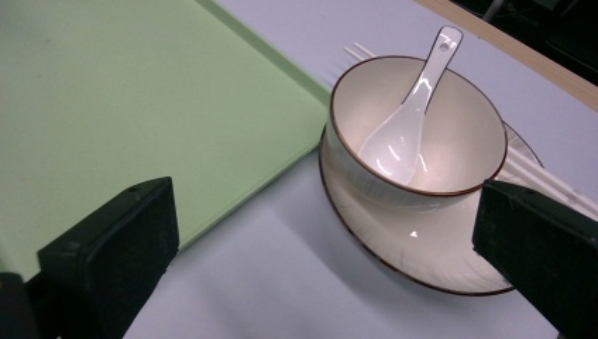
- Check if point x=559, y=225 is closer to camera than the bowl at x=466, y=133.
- yes
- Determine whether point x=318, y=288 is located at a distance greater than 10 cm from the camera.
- yes
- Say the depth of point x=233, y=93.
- 27.9 cm
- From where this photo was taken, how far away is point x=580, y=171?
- 28.7 cm
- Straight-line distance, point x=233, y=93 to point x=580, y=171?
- 33.3 cm
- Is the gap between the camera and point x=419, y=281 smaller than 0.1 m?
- no
